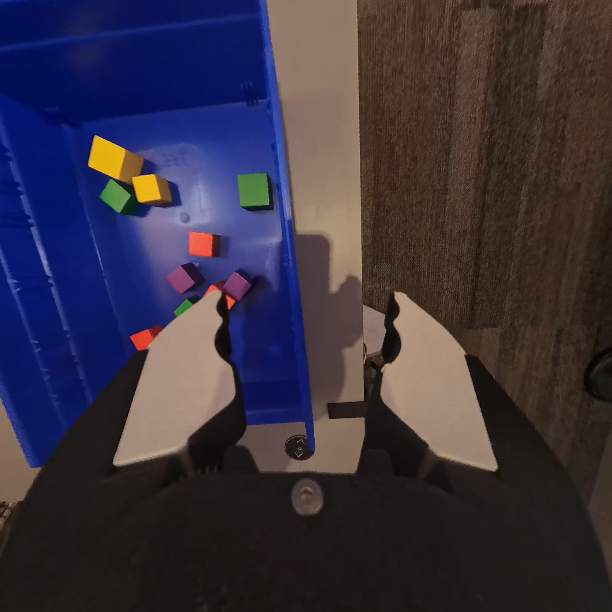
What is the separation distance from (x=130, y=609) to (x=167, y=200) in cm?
26.7

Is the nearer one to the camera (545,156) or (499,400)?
(499,400)

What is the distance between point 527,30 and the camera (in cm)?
81.8

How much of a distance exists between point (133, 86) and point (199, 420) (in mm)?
257

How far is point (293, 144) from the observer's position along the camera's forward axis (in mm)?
240

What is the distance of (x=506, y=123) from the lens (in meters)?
0.872

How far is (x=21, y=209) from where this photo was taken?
0.205m

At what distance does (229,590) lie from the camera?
0.038 metres

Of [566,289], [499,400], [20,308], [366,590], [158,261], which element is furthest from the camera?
[566,289]

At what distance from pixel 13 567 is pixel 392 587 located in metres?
0.060

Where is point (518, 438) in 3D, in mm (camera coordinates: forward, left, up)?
(62, -50, -31)

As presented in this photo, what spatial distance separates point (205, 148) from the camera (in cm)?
24.1

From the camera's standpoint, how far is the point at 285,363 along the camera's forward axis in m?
0.284

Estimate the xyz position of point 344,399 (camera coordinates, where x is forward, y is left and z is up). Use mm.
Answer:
(293, -42, -103)

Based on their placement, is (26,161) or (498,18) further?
(498,18)

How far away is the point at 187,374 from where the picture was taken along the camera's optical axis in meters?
0.078

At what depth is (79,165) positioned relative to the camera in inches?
9.72

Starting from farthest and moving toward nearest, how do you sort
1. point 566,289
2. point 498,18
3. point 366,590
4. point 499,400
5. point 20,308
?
point 566,289 → point 498,18 → point 20,308 → point 499,400 → point 366,590

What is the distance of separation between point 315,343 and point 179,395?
0.213m

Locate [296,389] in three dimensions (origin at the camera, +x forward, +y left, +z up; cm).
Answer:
(27.0, 1.0, -8.5)

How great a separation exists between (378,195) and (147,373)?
39.05 inches

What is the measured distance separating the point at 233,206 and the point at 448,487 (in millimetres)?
255

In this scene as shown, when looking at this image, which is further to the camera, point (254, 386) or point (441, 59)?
point (441, 59)
